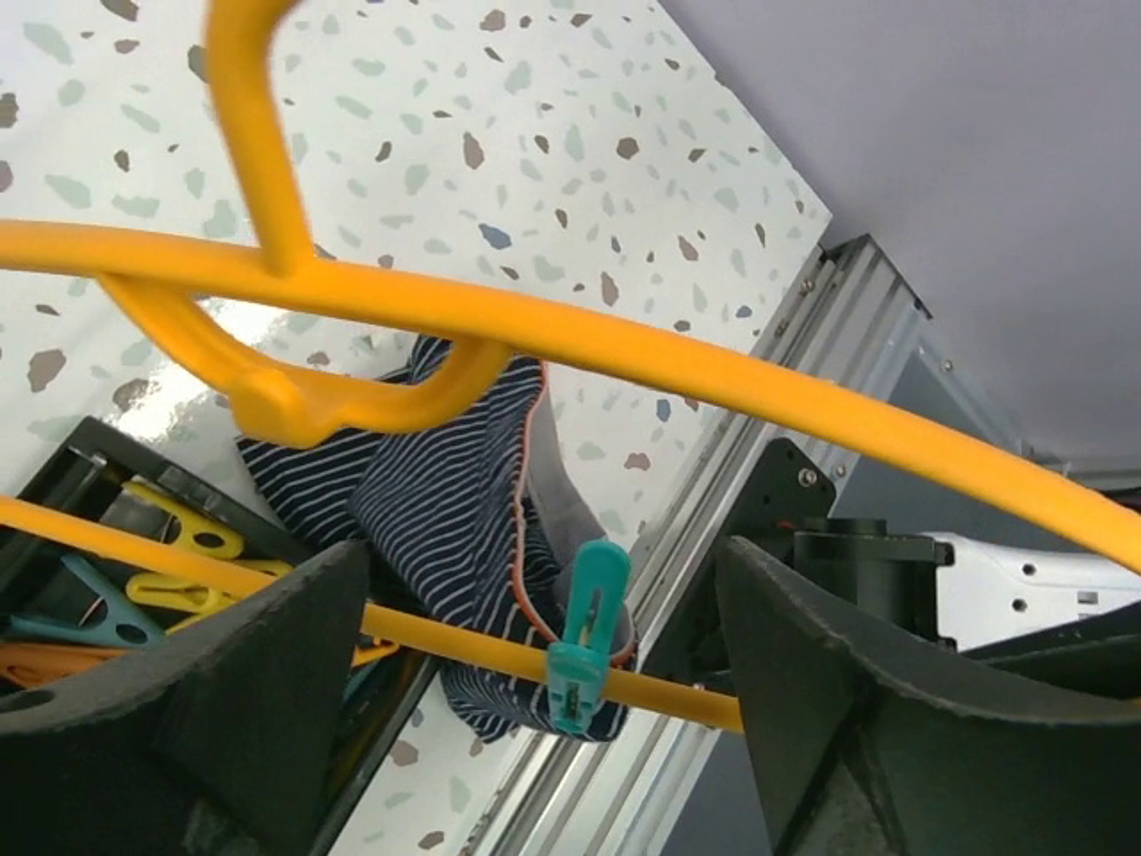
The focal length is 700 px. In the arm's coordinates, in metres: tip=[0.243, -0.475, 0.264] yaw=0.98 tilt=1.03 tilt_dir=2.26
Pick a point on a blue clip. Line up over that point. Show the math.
Blue clip: at (576, 660)
Spot straight below the gripper: (380, 532)
Offset right in the image ≈ 0.005 m
Offset up in the image ≈ -0.022 m
Image right, in the arm's axes = (cos(yaw), sin(yaw)) = (cos(0.98), sin(0.98)) = (0.557, 0.830)
Image up, in the arm's axes = (-sin(yaw), cos(yaw)) = (-0.830, 0.557)
Move = offset right × image right + offset up × image up = 0.005 × (0.557, 0.830) + (-0.022) × (-0.830, 0.557) = (0.021, -0.008) m
Target = tip + move = (0.243, -0.475) + (0.021, -0.008) = (0.264, -0.483) m
Length of the move = √(0.021² + (-0.008)²) = 0.022 m
Lined up already (within 0.02 m)? 0.022 ≥ 0.02, so no
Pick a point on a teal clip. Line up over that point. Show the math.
Teal clip: at (125, 628)
Spot straight below the gripper: (380, 532)
Offset right in the image ≈ -0.099 m
Offset up in the image ≈ -0.044 m
Image right, in the arm's axes = (cos(yaw), sin(yaw)) = (cos(0.98), sin(0.98)) = (0.557, 0.830)
Image up, in the arm's axes = (-sin(yaw), cos(yaw)) = (-0.830, 0.557)
Move = offset right × image right + offset up × image up = -0.099 × (0.557, 0.830) + (-0.044) × (-0.830, 0.557) = (-0.019, -0.107) m
Target = tip + move = (0.243, -0.475) + (-0.019, -0.107) = (0.224, -0.582) m
Length of the move = √((-0.019)² + (-0.107)²) = 0.109 m
Lined up already (within 0.02 m)? 0.109 ≥ 0.02, so no
